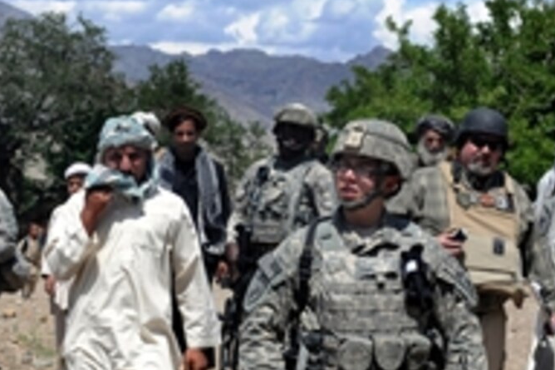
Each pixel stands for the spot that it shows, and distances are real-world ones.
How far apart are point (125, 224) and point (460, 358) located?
174cm

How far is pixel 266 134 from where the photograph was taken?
48.4 meters

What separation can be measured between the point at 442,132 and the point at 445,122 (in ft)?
0.20

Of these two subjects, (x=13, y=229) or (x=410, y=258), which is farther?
(x=13, y=229)

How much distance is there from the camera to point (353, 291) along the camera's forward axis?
4.19 meters

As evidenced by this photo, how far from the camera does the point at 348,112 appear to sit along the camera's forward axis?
1087 inches

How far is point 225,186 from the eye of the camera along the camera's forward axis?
27.8 feet

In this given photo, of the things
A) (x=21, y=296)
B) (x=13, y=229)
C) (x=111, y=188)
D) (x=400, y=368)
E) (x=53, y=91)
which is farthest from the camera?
(x=53, y=91)

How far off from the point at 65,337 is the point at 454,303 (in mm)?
1944

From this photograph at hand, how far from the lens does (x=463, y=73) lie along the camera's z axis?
21.9m

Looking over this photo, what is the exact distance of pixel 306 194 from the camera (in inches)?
301

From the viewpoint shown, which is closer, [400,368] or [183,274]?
[400,368]

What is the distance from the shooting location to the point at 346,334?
13.7 ft

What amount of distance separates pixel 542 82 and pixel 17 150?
2518cm

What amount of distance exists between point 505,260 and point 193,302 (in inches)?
61.7

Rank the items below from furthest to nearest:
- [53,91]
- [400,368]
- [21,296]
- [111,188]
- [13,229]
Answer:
[53,91] > [21,296] > [13,229] > [111,188] > [400,368]

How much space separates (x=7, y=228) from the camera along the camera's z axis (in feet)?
25.7

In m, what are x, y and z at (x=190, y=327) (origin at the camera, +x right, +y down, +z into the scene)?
(-0.38, 0.62, 5.45)

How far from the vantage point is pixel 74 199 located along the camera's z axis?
18.2 feet

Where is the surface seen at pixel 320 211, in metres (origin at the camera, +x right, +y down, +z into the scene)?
(0.26, 0.16, 7.52)

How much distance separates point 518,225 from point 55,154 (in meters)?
35.2

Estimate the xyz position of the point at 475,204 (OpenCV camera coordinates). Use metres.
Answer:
(0.98, 0.09, 6.09)

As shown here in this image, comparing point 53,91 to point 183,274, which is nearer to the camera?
point 183,274
